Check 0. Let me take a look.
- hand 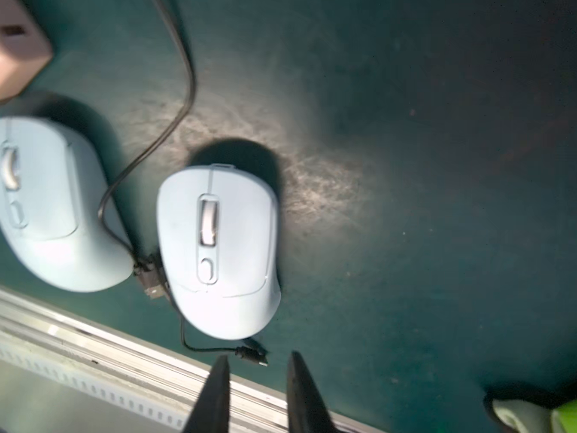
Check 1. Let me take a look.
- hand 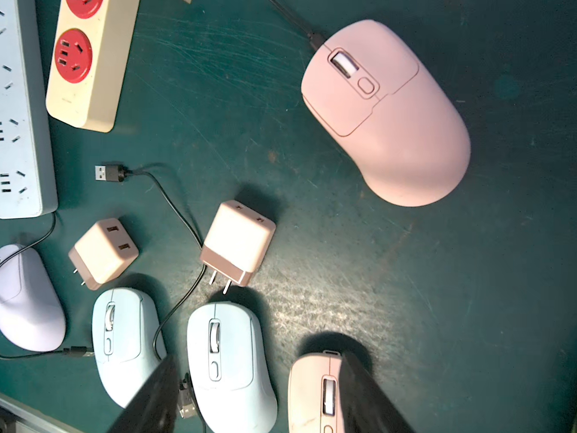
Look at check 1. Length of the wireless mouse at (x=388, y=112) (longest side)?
10.8 cm
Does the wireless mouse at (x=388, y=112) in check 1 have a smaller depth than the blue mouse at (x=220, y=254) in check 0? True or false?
false
